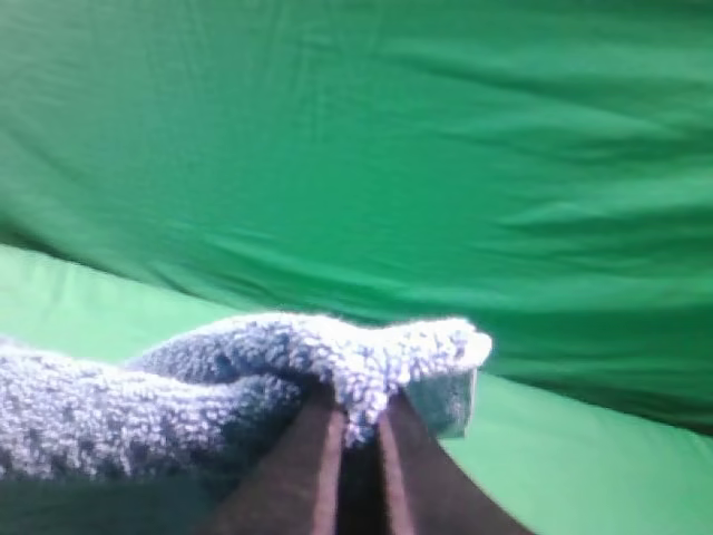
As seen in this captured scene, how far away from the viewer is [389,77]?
0.43 metres

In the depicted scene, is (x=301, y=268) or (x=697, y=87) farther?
(x=301, y=268)

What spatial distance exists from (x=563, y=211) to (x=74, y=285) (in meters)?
0.44

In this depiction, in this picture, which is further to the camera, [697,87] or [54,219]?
[54,219]

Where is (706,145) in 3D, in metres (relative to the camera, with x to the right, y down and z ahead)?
(0.223, -0.087, 0.420)

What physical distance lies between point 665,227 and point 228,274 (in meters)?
0.37

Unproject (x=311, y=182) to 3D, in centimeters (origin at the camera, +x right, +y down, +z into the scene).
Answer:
(-2.5, -8.2, 52.5)

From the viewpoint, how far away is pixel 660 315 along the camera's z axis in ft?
1.79

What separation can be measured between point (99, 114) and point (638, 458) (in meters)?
0.51

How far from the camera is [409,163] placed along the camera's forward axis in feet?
1.59

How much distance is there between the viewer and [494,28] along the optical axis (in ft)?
1.28

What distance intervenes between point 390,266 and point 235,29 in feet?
0.77

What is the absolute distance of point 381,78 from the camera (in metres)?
0.43

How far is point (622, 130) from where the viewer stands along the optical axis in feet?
1.40

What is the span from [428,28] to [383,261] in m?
0.22

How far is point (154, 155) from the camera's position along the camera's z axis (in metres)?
0.55

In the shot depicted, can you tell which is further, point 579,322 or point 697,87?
point 579,322

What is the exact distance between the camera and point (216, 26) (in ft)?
1.42

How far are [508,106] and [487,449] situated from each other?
276mm

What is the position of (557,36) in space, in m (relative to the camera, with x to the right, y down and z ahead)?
(0.120, -0.141, 0.385)

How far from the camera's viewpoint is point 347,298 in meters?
0.62
